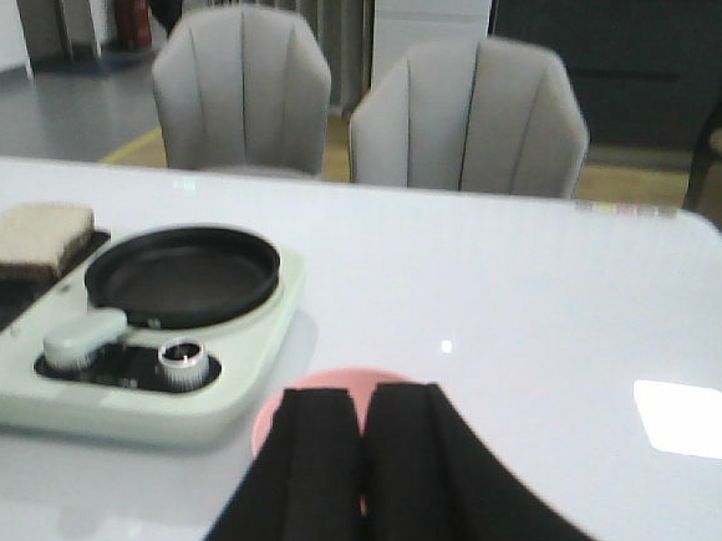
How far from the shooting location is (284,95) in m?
1.743

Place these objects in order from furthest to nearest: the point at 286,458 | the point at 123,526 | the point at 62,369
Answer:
1. the point at 62,369
2. the point at 123,526
3. the point at 286,458

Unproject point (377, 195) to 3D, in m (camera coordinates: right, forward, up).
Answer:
(0.025, 0.897, 0.110)

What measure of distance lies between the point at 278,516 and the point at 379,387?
38 mm

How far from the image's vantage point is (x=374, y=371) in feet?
1.449

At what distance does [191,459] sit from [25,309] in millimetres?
194

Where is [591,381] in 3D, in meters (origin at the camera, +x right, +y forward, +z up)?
(0.200, 0.539, -0.096)

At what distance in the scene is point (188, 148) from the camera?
1738 mm

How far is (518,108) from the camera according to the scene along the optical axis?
1.271m

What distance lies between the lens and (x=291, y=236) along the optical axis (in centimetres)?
76.3

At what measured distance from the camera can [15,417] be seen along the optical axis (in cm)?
42.6

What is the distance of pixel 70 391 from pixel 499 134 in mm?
1074

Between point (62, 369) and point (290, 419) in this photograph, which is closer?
point (290, 419)

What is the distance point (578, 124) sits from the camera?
3.870 ft

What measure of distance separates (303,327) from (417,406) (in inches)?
19.14

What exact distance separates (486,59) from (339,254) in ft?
2.547

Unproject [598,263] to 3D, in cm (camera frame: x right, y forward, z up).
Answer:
(27.9, 73.2, 0.9)

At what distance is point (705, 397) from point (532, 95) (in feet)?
2.844

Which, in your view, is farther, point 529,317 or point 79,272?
point 529,317

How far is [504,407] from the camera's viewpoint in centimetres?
50.4

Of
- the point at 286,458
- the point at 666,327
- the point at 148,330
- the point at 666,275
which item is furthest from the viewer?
the point at 666,275

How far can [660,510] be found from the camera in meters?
0.419

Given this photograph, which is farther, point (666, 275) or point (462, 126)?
point (462, 126)
